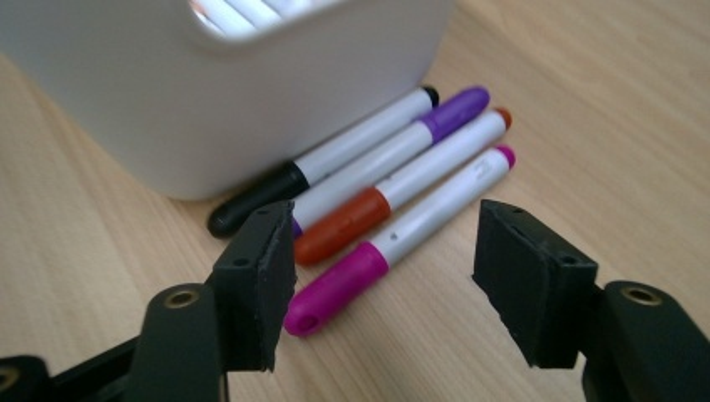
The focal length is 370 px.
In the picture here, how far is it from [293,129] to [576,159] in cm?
15.4

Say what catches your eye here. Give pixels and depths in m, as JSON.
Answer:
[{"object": "black marker", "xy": [335, 158], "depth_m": 0.172}, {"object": "white bin", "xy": [252, 92], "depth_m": 0.120}]

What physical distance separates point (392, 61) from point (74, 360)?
0.580 feet

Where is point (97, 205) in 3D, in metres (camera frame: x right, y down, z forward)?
(-0.119, 0.002, 0.168)

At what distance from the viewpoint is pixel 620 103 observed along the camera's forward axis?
0.218 meters

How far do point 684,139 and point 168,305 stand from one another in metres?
0.271

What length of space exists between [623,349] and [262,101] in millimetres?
117

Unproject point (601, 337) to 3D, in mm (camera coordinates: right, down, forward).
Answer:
(45, 25, 66)

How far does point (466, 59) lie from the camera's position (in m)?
0.227

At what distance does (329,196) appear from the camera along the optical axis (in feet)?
0.533

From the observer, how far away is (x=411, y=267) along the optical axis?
165 millimetres

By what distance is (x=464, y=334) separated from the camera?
15.3 cm

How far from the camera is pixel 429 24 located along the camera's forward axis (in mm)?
155

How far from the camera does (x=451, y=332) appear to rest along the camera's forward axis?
153mm

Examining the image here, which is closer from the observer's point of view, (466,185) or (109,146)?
(109,146)

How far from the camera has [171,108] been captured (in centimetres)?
10.6

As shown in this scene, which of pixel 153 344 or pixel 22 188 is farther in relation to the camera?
pixel 22 188

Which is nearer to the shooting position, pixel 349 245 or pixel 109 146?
pixel 109 146
